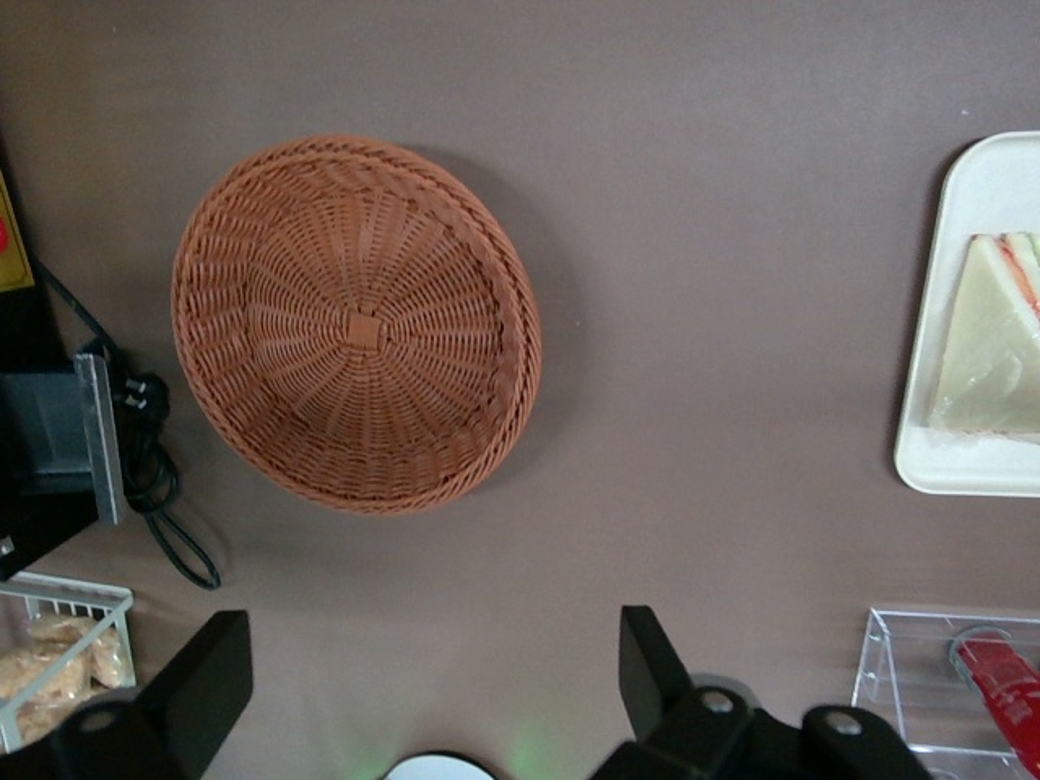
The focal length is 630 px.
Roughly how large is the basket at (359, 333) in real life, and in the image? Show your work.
Actual size: about 28.7 cm
Edge pixels: (210, 194), (504, 455)
Apparent size = sqrt((504 - 210)^2 + (455 - 194)^2) = 393 px
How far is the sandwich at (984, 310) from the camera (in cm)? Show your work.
Actual size: about 13.8 cm
Edge pixels: (984, 236), (984, 431)
Apparent size = 431 - 236 = 195 px
Depth = focal length * actual size / apparent size = 630 * 13.8 / 195 = 44.6 cm
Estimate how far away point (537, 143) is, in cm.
46.1
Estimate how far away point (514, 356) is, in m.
0.475
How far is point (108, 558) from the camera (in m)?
0.659
